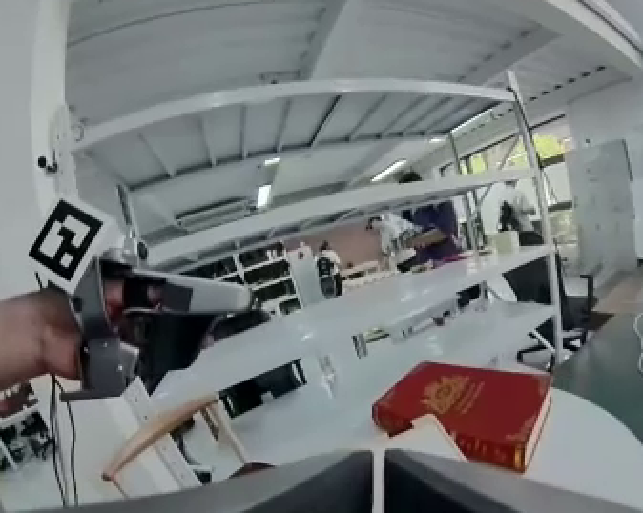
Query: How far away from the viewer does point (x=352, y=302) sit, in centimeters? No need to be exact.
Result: 128 cm.
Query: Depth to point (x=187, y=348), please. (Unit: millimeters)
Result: 257 mm.
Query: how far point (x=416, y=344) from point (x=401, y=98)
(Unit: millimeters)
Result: 1260 mm.
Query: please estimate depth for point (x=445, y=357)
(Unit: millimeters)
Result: 1226 mm.
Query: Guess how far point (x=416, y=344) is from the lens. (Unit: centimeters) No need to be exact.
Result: 150 cm.
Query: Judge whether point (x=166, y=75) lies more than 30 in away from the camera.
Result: Yes.
